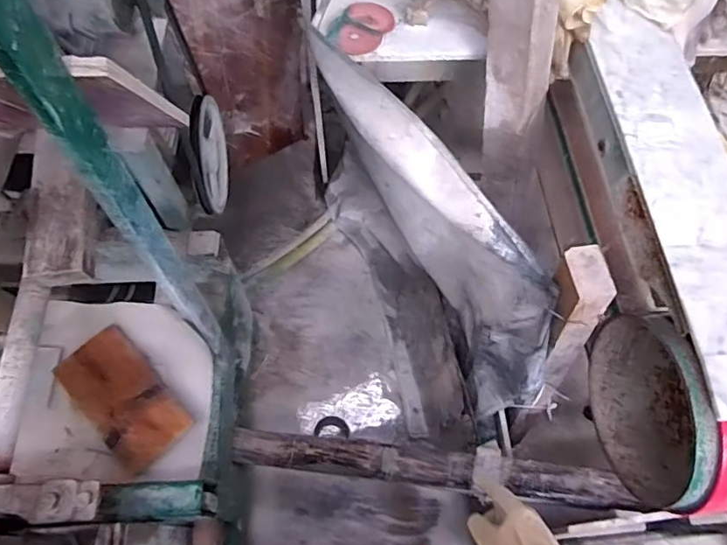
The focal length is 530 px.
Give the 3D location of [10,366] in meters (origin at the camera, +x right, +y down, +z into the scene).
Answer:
(-0.451, 0.121, 0.695)

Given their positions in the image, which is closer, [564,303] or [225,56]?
[564,303]

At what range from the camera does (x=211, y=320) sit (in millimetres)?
877

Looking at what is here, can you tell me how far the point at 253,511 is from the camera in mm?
1185

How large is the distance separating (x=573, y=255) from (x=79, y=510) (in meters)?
0.710

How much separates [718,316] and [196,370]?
783 millimetres

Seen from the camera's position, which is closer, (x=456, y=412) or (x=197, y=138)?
(x=197, y=138)

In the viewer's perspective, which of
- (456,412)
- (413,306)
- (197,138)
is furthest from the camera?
(413,306)

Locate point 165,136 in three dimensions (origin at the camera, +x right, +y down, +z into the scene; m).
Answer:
(-0.315, -0.216, 0.855)

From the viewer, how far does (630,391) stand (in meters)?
0.842

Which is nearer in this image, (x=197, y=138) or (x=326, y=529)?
(x=197, y=138)

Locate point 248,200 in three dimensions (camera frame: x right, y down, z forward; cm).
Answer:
(-33.3, -20.9, 155.5)

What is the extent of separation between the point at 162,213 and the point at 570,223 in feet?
2.438

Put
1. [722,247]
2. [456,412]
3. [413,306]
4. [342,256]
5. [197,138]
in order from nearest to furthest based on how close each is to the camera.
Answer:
[722,247]
[197,138]
[456,412]
[413,306]
[342,256]

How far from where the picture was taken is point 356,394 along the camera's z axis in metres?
1.335

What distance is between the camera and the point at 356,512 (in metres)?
1.194

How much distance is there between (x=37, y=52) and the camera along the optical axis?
398mm

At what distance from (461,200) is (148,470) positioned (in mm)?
642

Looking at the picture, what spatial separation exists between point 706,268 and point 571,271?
163 millimetres

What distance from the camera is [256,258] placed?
4.681ft

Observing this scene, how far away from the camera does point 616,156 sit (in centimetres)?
75.3

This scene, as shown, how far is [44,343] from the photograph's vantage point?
91.0cm

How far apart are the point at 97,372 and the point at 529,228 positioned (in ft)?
3.474
